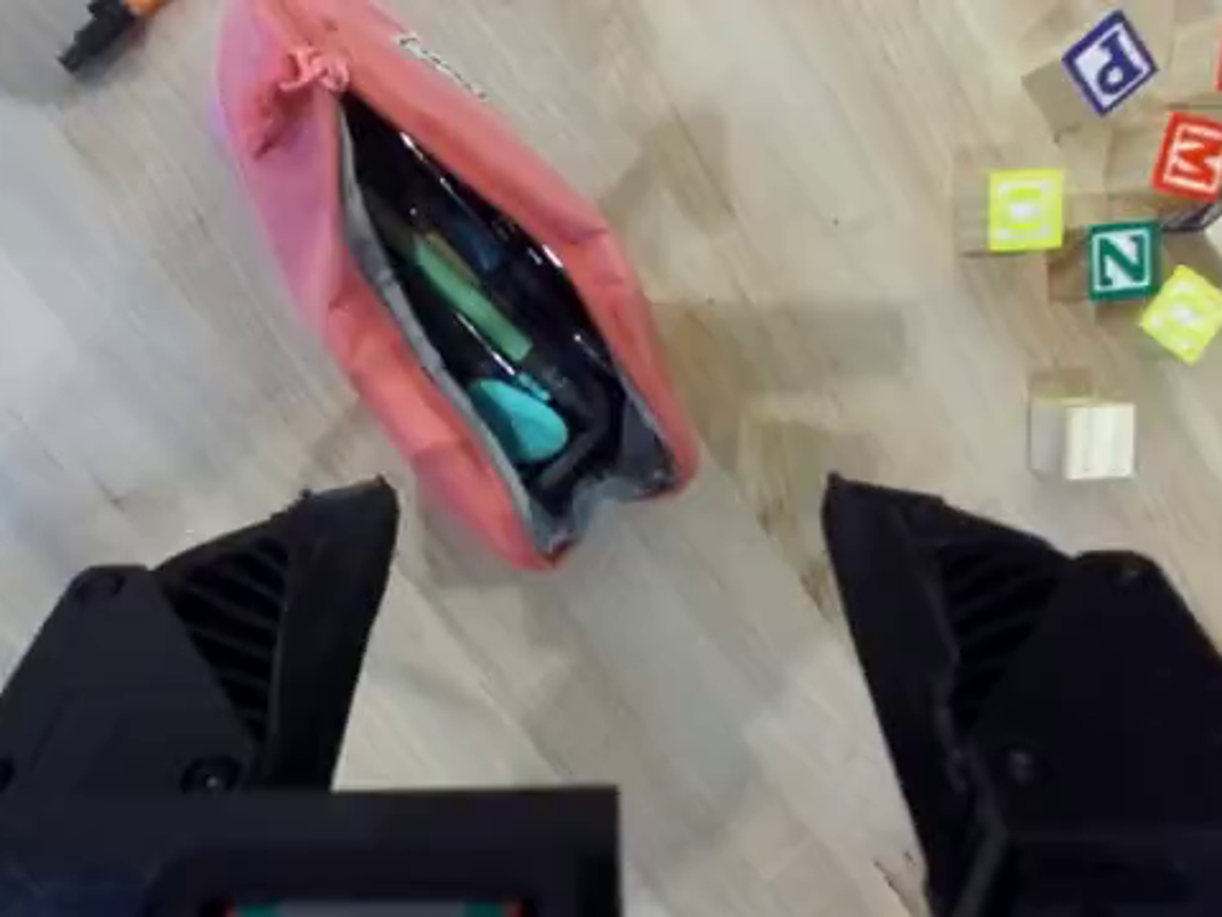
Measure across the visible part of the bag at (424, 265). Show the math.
Real size ≈ 9.1 cm
Endpoints: (324, 336), (556, 174)
Apparent size = √((556 − 324)² + (336 − 174)²) = 283 px
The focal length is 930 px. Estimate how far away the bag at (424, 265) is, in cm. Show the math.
Distance = focal length × real size / apparent size = 930 × 9.1 / 283 = 29.9 cm
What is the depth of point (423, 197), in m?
0.340
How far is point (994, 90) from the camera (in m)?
0.384
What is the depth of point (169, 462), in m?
0.379
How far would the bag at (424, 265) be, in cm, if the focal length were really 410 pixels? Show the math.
Distance = focal length × real size / apparent size = 410 × 9.1 / 283 = 13.2 cm
